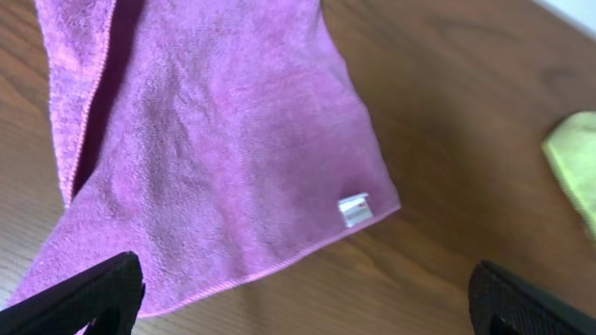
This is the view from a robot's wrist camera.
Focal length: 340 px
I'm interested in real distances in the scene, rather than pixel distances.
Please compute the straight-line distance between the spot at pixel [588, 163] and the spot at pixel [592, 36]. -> 17.4 centimeters
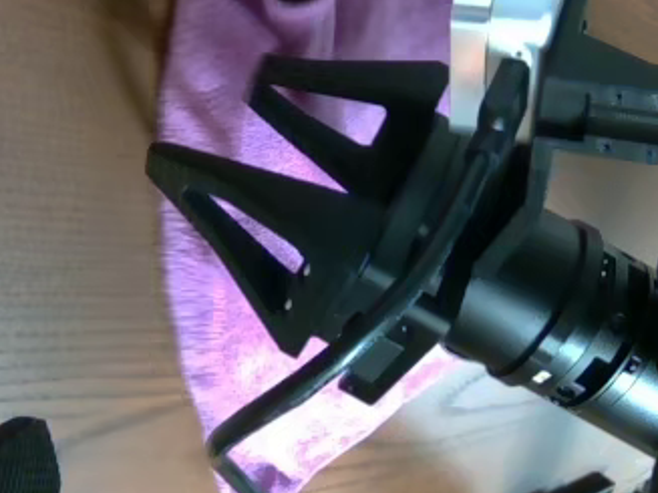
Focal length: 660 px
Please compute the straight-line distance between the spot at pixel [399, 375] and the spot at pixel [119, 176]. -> 14.2 centimeters
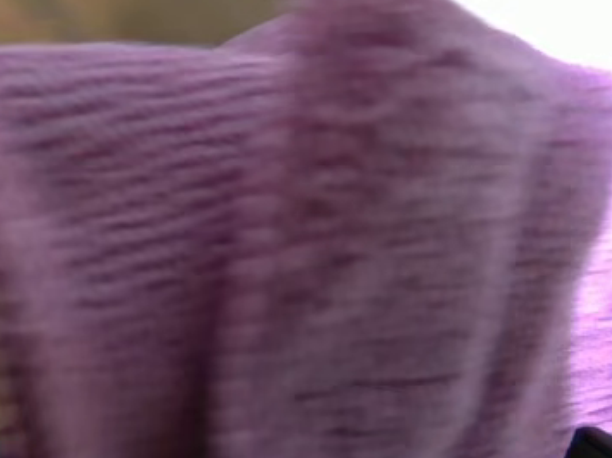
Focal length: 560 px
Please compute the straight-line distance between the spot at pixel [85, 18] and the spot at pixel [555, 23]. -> 24.1 centimeters
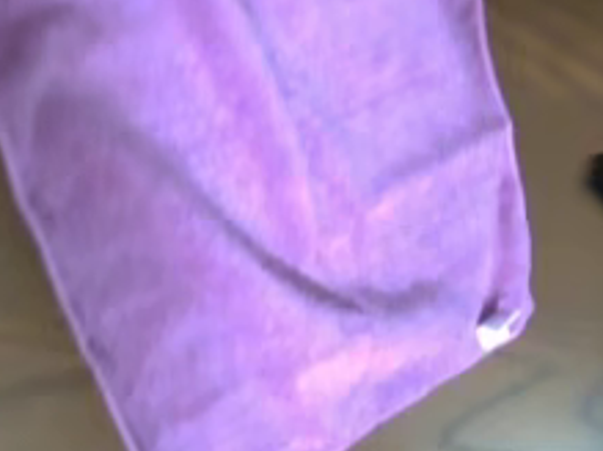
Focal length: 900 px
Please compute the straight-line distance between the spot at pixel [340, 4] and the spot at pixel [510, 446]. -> 31.8 centimeters
